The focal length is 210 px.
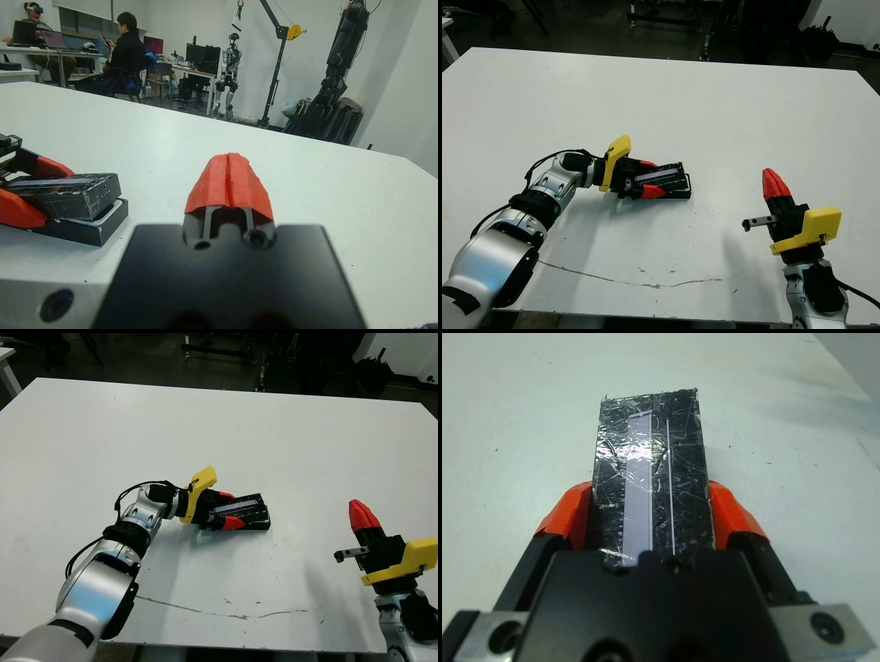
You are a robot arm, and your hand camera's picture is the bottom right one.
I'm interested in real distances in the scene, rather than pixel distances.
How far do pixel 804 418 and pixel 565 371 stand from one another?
27.4 centimetres

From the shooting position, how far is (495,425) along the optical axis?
197 millimetres

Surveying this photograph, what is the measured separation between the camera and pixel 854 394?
24.6 cm

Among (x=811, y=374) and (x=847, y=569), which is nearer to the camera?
(x=847, y=569)

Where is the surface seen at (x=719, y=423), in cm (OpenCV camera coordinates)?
(7.2, -8.2, 20.7)

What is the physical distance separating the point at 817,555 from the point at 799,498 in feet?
0.153

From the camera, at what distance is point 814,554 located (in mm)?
138

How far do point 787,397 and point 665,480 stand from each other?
227 mm

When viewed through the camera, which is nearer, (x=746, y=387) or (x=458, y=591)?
(x=458, y=591)

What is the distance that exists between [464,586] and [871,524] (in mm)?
286

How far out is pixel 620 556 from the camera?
0.098 metres

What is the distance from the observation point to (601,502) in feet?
0.362

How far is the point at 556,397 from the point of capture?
0.719ft

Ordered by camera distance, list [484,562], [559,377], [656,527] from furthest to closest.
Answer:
[559,377] > [484,562] > [656,527]

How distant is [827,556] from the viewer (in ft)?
0.451

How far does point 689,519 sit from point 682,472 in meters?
0.026

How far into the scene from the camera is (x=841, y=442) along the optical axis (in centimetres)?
19.7

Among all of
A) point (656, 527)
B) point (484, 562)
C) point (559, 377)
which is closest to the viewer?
point (656, 527)

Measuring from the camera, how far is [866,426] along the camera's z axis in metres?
0.209

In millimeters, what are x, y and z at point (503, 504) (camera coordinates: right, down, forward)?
(-110, -1, 157)

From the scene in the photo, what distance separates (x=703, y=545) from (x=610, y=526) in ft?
0.152

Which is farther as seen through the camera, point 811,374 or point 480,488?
point 811,374

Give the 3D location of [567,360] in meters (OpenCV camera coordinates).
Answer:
(-0.100, -0.179, 0.254)
